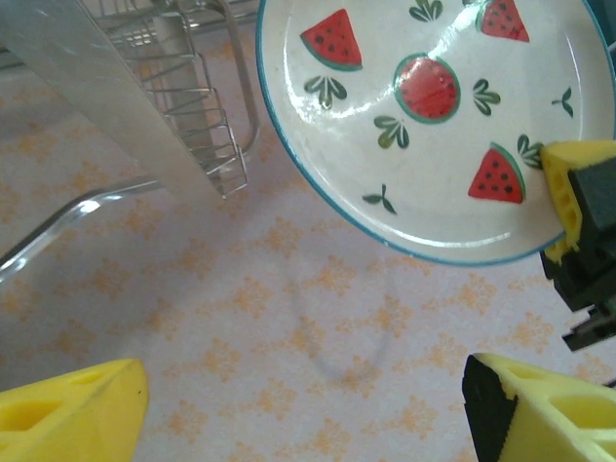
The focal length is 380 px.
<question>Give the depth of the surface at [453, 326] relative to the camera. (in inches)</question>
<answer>About 21.1 inches.</answer>
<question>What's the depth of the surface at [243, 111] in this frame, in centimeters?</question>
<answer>About 55.4 centimeters.</answer>
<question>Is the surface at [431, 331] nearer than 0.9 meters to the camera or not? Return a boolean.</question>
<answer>True</answer>
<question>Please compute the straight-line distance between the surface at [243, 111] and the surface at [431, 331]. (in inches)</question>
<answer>About 16.2 inches.</answer>
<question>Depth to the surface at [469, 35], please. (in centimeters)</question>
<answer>About 22.1 centimeters.</answer>
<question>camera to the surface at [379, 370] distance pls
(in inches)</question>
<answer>About 20.8 inches.</answer>
